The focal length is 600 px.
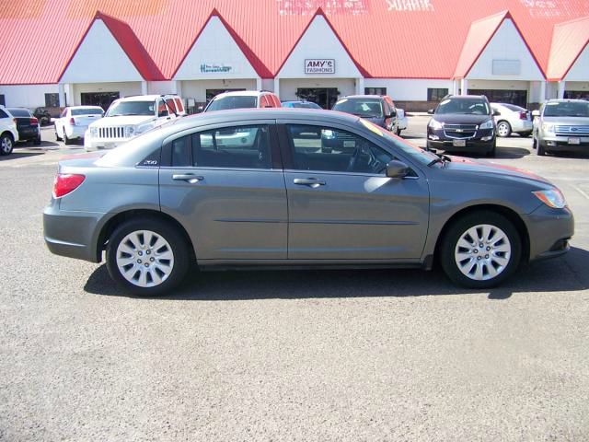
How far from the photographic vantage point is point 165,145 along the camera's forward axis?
5652 mm

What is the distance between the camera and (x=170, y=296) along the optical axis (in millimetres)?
5621

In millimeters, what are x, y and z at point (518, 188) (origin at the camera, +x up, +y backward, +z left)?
(306, -5660, -2100)

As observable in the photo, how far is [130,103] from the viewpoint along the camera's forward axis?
18.0 m

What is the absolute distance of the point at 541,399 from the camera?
12.2 feet

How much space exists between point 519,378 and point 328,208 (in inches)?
87.8

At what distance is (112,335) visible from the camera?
15.6 ft

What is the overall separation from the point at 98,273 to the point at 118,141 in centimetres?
1055

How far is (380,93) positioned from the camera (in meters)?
45.7

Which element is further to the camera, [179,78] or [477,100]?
[179,78]

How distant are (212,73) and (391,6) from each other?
1652 centimetres

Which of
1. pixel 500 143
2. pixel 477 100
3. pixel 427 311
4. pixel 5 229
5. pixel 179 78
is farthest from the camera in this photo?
pixel 179 78

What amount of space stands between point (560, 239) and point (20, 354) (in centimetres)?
477

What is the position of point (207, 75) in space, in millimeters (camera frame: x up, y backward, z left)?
(10381, -43250, 6229)

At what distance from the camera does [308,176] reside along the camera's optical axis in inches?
217

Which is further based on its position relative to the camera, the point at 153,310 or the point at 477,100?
the point at 477,100

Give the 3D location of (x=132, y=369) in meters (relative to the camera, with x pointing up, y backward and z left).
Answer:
(-1.03, -4.18, 1.12)

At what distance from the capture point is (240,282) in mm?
6047

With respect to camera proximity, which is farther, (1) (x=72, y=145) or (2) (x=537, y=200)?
(1) (x=72, y=145)

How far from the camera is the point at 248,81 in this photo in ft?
147

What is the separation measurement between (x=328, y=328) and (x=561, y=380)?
1.73 metres

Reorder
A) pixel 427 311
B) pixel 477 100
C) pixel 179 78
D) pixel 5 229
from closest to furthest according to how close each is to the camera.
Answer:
pixel 427 311
pixel 5 229
pixel 477 100
pixel 179 78

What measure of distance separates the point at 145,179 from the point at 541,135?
15142 millimetres
